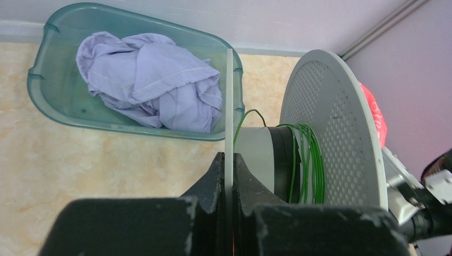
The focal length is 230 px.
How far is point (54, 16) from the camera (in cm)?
39.4
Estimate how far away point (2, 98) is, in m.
0.39
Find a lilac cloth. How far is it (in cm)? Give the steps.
Pixel: (151, 81)
Endpoints: (80, 71), (218, 88)
Size in the image = √((218 − 80)² + (88 − 71)²) = 139 px
Physical size ≈ 26.4 cm
Depth = focal length × physical size / size in the image = 230 × 26.4 / 139 = 43.7 cm
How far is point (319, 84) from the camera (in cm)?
14.6
